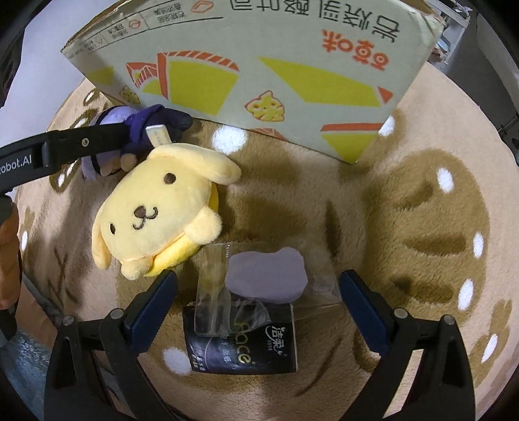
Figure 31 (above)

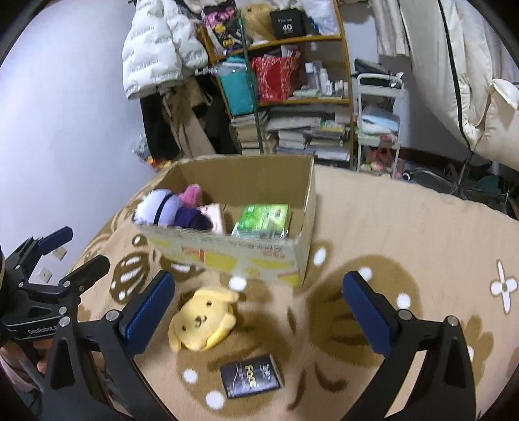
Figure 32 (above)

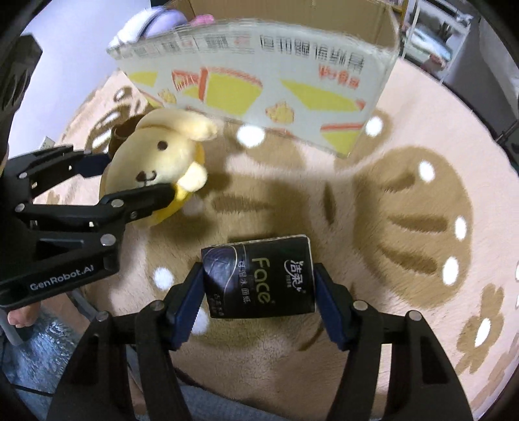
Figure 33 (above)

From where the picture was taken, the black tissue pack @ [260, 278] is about 11 centimetres away.
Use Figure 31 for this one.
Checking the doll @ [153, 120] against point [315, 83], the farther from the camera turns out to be the doll @ [153, 120].
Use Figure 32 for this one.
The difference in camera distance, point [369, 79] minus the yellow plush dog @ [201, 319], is 32 centimetres.
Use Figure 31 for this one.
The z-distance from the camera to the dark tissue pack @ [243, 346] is 9 centimetres.
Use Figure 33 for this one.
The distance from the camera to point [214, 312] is 11 centimetres.
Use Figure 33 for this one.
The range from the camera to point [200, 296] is 10 centimetres.
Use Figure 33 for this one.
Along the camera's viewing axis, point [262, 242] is 11 centimetres out.
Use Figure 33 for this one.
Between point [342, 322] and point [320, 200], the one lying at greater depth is point [320, 200].
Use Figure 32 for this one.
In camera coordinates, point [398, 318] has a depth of 6 centimetres.
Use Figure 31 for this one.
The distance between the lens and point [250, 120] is 12 centimetres.
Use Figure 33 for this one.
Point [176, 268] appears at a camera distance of 16 centimetres.
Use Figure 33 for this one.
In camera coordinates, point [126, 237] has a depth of 17 centimetres.
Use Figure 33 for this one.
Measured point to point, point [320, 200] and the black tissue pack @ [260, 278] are 8 centimetres apart.
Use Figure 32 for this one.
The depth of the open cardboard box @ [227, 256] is 23 centimetres.
